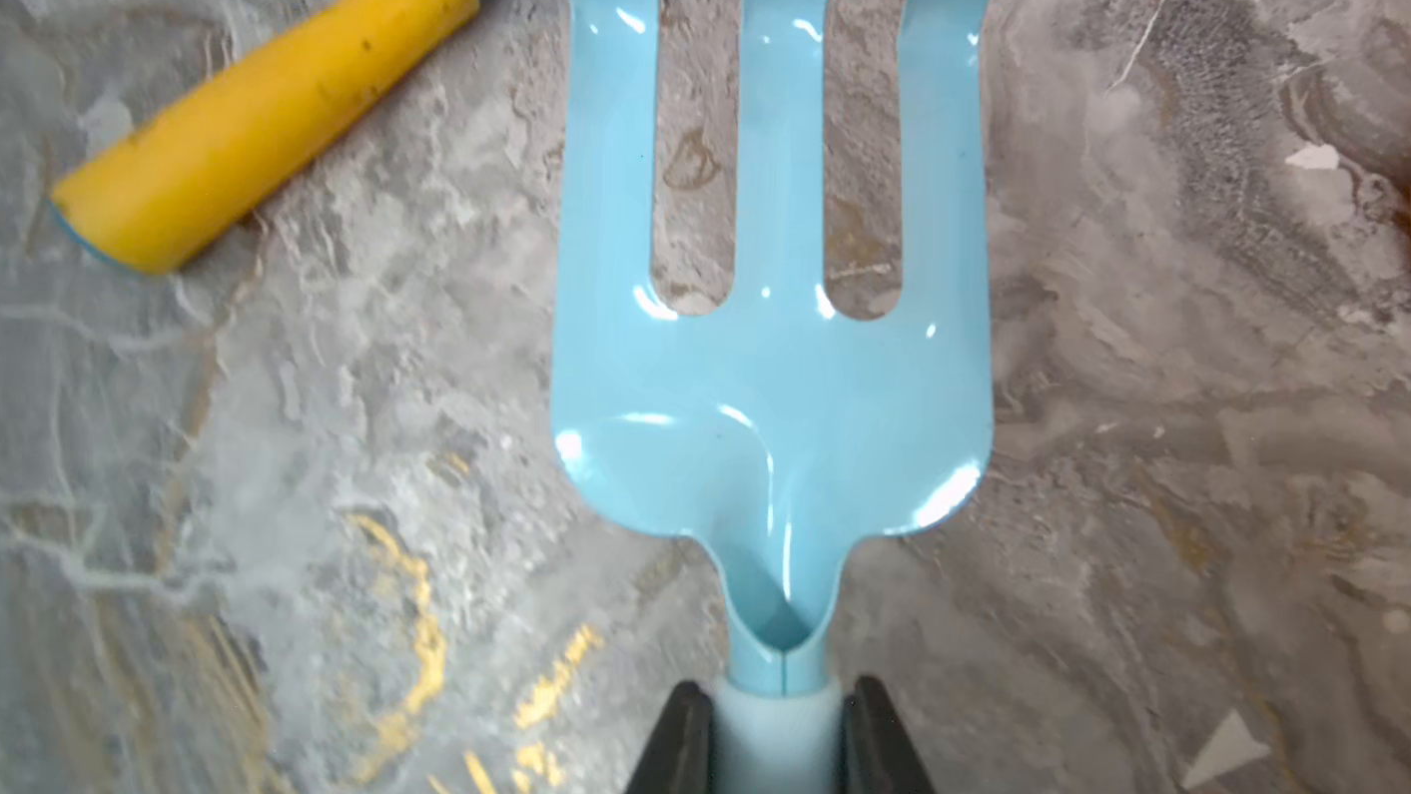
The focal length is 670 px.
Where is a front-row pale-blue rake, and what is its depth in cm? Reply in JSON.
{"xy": [771, 427], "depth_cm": 10.4}
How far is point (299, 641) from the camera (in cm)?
14.7
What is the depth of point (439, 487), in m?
0.15
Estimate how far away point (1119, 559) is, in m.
0.15
